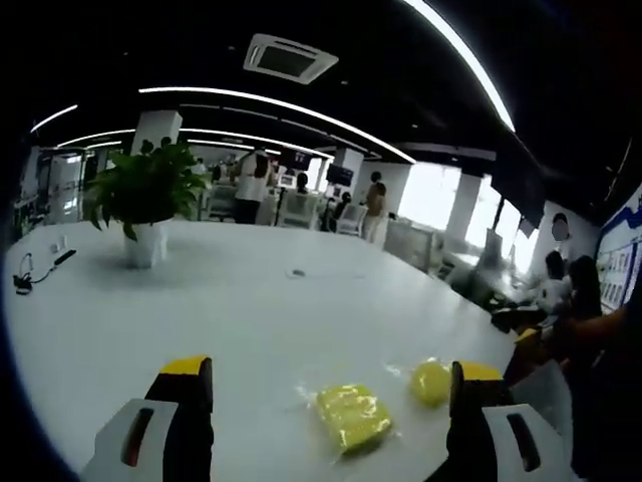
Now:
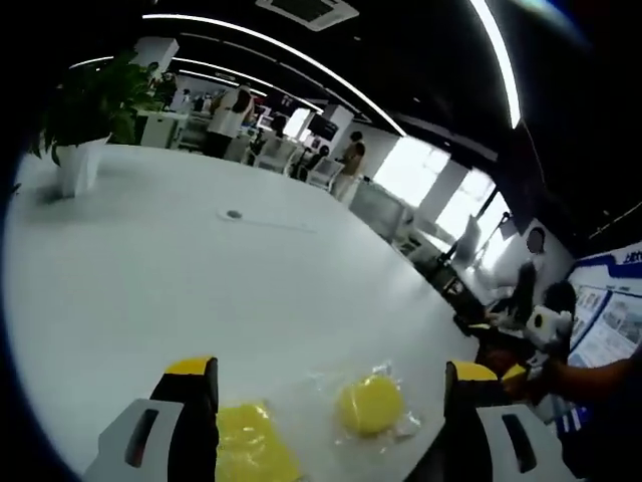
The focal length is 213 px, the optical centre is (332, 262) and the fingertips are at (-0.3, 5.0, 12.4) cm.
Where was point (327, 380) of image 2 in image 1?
[398, 372]
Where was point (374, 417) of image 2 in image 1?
[435, 388]
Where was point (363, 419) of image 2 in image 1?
[427, 391]
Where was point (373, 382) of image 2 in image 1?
[431, 365]
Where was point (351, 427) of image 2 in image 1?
[419, 398]
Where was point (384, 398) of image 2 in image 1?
[441, 374]
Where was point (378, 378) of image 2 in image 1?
[433, 364]
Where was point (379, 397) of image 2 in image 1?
[437, 374]
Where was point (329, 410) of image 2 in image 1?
[402, 389]
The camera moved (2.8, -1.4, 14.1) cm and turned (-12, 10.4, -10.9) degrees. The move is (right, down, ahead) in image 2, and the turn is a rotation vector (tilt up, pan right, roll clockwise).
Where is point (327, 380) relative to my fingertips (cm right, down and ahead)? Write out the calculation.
Match in image 1: (398, 372)
Lens distortion: too large to triangulate
Depth by eye ≈ 24.3 cm
Right of the camera ≈ -0.6 cm
Down from the camera ≈ 15.1 cm
From the fingertips = (right, down, depth) − fingertips = (-0.6, 15.1, 24.3) − (-0.3, 5.0, 12.4) = (-0.3, 10.1, 11.9) cm
Would the fingertips close on that exact spot? no
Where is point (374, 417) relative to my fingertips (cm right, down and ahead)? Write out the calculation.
Match in image 1: (435, 388)
Lens distortion: large, but it has little effect on this depth
With the camera's turn undone = (435, 388) rotated by (12, -10.4, 10.9) degrees = (366, 340)
Disparity in y = 340 − 417 = -77 px
Pixels from centre = 340 − 262 = 78 px
Depth = (focal length × move down − pixels from centre × move ahead) ÷ disparity = (213 × (-1.4) − 78 × 14.1) ÷ (-77) = (-298.2 − 1099.8) ÷ (-77) = -1398 ÷ (-77) = 18.2 cm
Right of the camera ≈ 4.6 cm
Down from the camera ≈ 16.6 cm
From the fingertips = (right, down, depth) − fingertips = (4.6, 16.6, 18.2) − (-0.3, 5.0, 12.4) = (4.9, 11.6, 5.8) cm
Would the fingertips close on that exact spot? no
